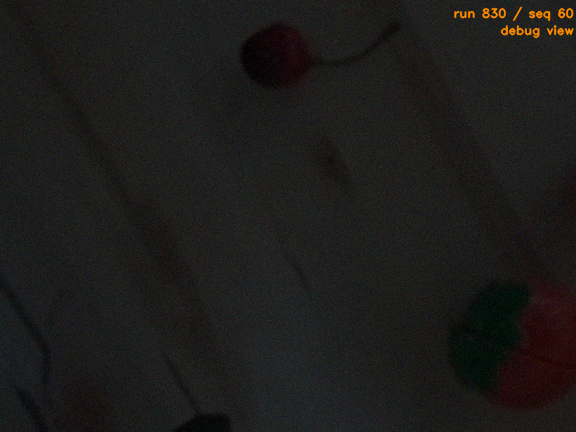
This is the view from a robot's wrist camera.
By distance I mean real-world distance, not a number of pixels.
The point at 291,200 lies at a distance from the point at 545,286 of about 9.5 centimetres.
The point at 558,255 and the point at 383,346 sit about 6.9 centimetres from each other.
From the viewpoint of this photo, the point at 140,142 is 31.4 centimetres away.
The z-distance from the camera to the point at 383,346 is 29.4 centimetres.
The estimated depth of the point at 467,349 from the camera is 25.8 centimetres.
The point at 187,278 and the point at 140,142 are 5.1 centimetres apart.
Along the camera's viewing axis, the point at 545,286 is 25.6 centimetres out.
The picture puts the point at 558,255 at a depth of 28.7 centimetres.
